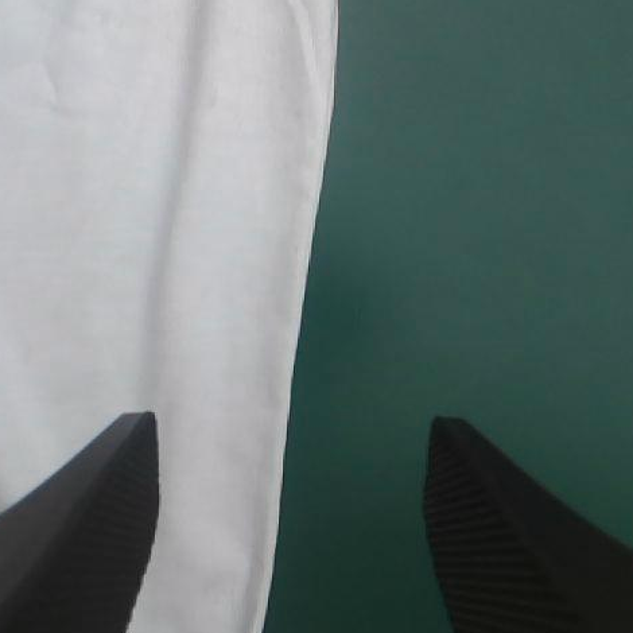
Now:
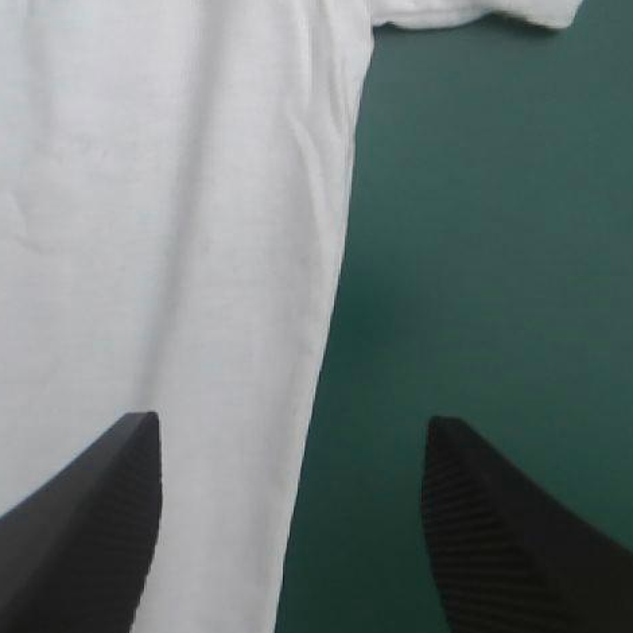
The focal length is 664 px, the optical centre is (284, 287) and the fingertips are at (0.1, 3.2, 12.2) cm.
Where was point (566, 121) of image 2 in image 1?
out of view
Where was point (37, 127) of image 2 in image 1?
[62, 1]
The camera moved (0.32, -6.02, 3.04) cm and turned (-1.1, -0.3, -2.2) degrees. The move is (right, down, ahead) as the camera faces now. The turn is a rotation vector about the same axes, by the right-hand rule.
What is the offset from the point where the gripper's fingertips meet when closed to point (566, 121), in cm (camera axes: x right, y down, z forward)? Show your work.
Match in image 1: out of view, so can't triangulate
Depth ≈ 21.1 cm
Right of the camera = (x − centre x) × depth ÷ focal length = (566 − 284) × 21.1 ÷ 664 = 9.0 cm
Down from the camera = (y − centre y) × depth ÷ focal length = (121 − 287) × 21.1 ÷ 664 = -5.3 cm
Offset = (right, down, depth) − fingertips = (9.0, -5.3, 21.1) − (0.1, 3.2, 12.2) = (8.9, -8.5, 8.9) cm
Between the fingers? no
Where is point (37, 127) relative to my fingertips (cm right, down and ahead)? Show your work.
Match in image 1: (62, 1)
Lens distortion: small
With the camera's turn undone = (62, 1) rotated by (1.1, 0.3, 2.2) degrees = (75, -22)
Disparity in y = -22 − 127 = -149 px
Pixels from centre = -22 − 287 = -309 px
Depth = (focal length × move down − pixels from centre × move ahead) ÷ disparity = (664 × (-6.02) − (-309) × 3.04) ÷ (-149) = (-3997.28 − (-939.36)) ÷ (-149) = -3057.92 ÷ (-149) = 20.5 cm
Right of the camera = (x − centre x) × depth ÷ focal length = (37 − 284) × 20.5 ÷ 664 = -7.6 cm
Down from the camera = (y − centre y) × depth ÷ focal length = (127 − 287) × 20.5 ÷ 664 = -4.9 cm
Offset = (right, down, depth) − fingertips = (-7.6, -4.9, 20.5) − (0.1, 3.2, 12.2) = (-7.7, -8.1, 8.3) cm
Between the fingers? no
